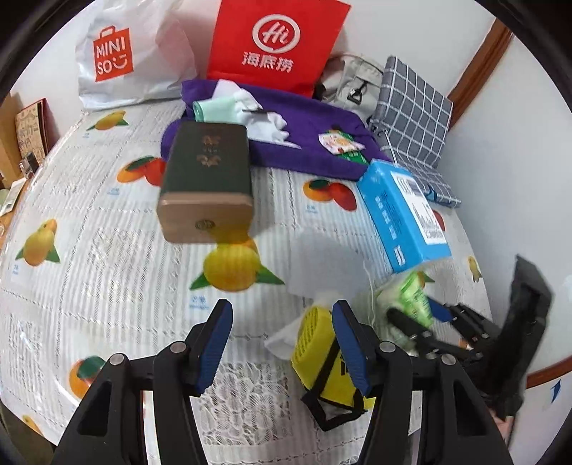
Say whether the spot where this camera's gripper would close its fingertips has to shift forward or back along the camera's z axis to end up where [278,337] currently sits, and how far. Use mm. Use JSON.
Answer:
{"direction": "forward", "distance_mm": 54}

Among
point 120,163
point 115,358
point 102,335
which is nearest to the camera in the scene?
point 115,358

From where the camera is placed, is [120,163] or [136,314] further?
[120,163]

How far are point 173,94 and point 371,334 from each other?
455mm

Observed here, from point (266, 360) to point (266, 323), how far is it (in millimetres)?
33

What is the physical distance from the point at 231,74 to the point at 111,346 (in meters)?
0.468

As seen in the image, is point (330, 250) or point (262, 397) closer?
point (262, 397)

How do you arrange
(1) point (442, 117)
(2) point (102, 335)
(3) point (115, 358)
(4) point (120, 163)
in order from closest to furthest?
(3) point (115, 358)
(2) point (102, 335)
(4) point (120, 163)
(1) point (442, 117)

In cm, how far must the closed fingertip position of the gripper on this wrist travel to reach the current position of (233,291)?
7.6

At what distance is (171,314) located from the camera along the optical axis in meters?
0.164

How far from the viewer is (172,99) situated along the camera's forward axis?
310 mm

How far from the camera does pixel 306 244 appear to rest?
0.792ft

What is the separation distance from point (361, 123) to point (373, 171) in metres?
0.187

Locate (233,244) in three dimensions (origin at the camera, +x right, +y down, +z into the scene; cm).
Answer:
(-4.9, -0.4, 21.5)

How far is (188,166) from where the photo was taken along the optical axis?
0.166 metres

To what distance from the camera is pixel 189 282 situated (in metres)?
0.183

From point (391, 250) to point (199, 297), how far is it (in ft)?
0.767

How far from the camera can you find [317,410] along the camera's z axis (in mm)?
150

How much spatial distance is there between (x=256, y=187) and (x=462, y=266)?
41.7cm

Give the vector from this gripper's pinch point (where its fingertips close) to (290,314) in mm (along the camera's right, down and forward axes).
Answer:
(8, 26, 67)

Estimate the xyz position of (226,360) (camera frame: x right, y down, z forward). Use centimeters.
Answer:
(-4.7, 9.3, 16.2)

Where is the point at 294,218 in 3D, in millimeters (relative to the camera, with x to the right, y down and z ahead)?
(14, -35, 254)

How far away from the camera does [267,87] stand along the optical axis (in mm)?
357

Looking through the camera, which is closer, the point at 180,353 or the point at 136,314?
the point at 180,353

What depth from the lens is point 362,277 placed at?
0.243m

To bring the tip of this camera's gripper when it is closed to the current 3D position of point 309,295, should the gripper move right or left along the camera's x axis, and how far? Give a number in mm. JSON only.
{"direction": "right", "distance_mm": 27}

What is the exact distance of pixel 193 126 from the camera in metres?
0.193
